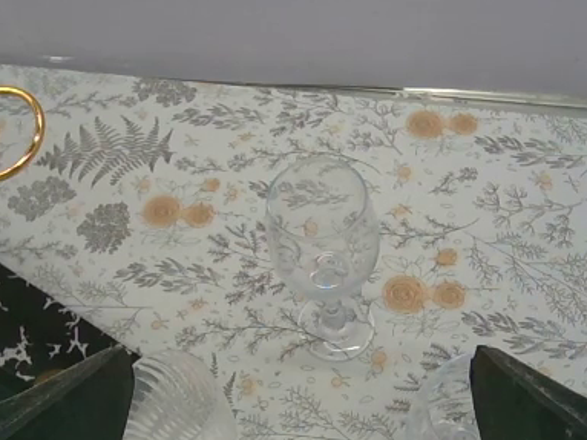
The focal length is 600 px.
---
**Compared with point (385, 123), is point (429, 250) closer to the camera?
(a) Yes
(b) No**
(a) Yes

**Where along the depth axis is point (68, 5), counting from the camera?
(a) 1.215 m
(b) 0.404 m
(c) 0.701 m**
(c) 0.701 m

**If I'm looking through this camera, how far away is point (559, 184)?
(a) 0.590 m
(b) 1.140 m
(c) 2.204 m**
(a) 0.590 m

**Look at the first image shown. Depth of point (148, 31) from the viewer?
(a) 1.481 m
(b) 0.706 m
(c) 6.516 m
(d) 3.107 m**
(b) 0.706 m

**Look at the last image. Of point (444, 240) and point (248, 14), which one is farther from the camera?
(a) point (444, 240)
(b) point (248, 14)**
(b) point (248, 14)

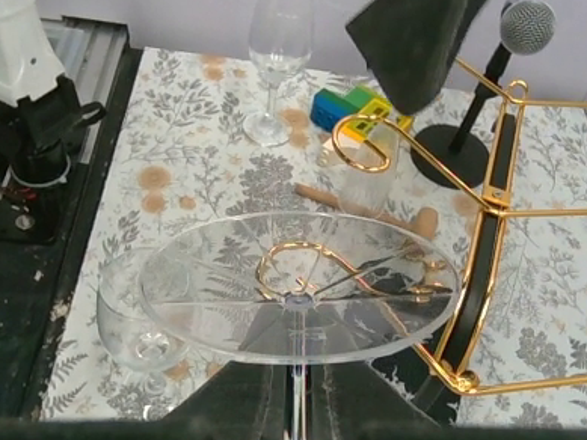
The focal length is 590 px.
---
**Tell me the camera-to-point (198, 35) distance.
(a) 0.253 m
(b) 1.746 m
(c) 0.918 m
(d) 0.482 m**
(c) 0.918 m

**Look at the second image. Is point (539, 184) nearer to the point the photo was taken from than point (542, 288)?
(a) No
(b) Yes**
(a) No

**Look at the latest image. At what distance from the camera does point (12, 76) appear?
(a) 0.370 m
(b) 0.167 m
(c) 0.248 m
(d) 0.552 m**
(d) 0.552 m

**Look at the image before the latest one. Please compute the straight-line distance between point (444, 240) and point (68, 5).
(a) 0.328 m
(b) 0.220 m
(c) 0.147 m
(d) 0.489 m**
(d) 0.489 m

